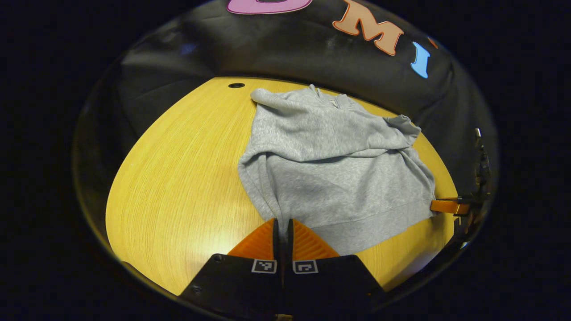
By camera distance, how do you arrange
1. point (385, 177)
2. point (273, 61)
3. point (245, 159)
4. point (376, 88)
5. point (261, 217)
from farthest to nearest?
point (376, 88) > point (273, 61) > point (385, 177) > point (245, 159) > point (261, 217)

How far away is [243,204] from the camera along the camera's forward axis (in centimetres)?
15.2

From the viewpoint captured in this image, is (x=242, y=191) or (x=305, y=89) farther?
(x=305, y=89)

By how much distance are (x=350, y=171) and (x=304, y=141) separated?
89 mm

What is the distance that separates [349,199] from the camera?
163mm

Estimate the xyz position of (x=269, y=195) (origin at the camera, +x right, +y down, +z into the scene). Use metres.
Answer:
(-0.017, 0.042, 0.156)

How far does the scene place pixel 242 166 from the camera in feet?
0.569

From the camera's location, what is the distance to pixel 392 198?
0.178 metres

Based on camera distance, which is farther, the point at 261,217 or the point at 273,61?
the point at 273,61

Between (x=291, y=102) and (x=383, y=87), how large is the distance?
1.779 feet

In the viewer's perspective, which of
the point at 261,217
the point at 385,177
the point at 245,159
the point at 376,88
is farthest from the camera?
the point at 376,88

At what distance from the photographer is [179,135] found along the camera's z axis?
0.661 feet

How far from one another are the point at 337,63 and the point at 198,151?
549 millimetres

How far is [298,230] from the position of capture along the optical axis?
0.374 ft

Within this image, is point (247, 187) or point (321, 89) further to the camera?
point (321, 89)

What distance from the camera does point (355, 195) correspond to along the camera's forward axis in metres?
0.175

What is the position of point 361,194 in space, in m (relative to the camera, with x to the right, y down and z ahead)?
(0.106, 0.051, 0.175)

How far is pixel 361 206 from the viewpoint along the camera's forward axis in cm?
15.8

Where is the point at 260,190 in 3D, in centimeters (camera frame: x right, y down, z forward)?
(-2.9, 3.7, 16.1)

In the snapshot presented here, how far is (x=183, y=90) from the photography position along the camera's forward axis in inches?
15.04

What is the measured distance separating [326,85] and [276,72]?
8.05 inches

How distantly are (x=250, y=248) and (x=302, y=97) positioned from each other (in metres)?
0.392

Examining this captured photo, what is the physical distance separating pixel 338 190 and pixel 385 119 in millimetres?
305
